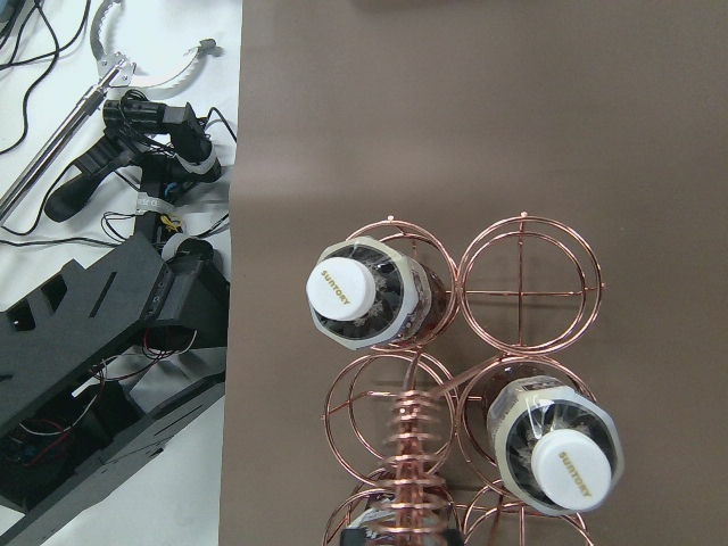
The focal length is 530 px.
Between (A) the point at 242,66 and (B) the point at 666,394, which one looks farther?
(A) the point at 242,66

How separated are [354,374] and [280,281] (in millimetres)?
110

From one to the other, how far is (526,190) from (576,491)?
11.20 inches

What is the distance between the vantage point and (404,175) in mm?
481

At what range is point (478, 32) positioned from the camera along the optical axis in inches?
18.81

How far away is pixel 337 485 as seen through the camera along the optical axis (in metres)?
0.47

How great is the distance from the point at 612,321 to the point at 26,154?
0.71 m

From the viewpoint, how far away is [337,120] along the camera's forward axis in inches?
19.54

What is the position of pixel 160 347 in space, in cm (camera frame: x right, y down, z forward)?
(-21.6, 7.6, 56.1)

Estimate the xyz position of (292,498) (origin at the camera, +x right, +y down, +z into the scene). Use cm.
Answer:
(-6.4, 20.1, 47.6)

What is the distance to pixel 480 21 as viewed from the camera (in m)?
0.48

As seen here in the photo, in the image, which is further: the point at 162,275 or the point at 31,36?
the point at 31,36

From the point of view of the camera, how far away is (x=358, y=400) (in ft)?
1.55

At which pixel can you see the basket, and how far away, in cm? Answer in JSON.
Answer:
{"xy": [523, 286], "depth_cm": 45.5}

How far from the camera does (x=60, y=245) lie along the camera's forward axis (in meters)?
0.66

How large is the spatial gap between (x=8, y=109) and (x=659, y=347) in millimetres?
803

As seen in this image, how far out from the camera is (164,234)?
0.60 meters

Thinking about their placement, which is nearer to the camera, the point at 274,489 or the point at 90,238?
the point at 274,489
